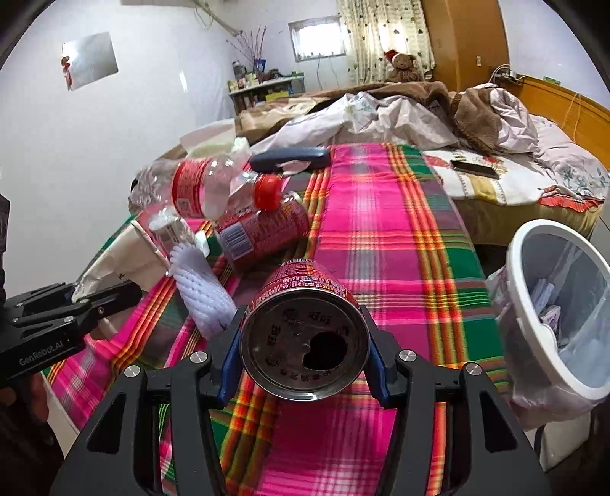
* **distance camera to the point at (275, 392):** 3.2 inches
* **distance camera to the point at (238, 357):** 3.4 inches
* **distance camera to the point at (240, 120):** 37.3 inches
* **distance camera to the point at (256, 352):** 3.3 inches
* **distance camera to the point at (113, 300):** 4.7 inches
